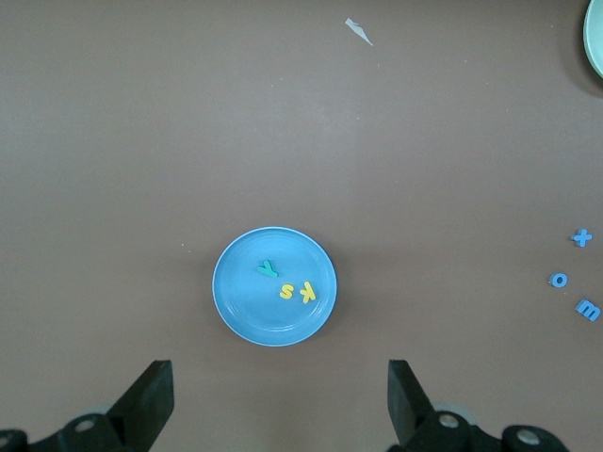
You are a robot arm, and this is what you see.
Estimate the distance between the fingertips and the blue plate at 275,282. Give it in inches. About 17.3 in
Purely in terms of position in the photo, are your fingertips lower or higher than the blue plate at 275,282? Lower
